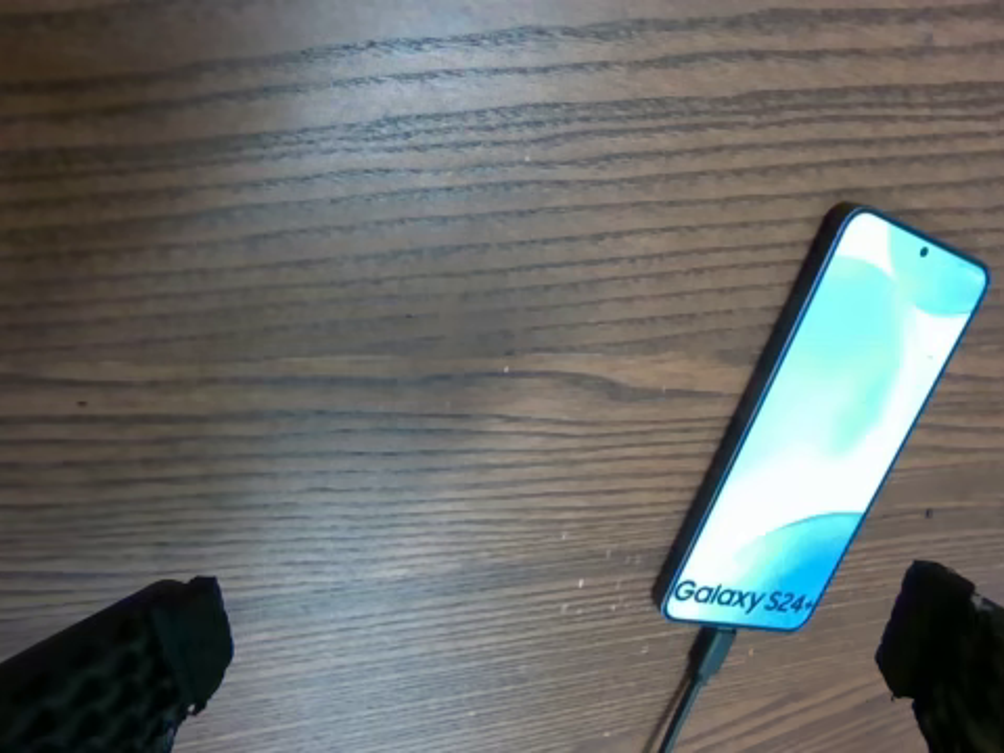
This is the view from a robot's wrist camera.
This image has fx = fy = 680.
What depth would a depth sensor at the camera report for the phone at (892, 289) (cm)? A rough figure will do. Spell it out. Twenty-three centimetres
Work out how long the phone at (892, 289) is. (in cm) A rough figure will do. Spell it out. Sixteen centimetres
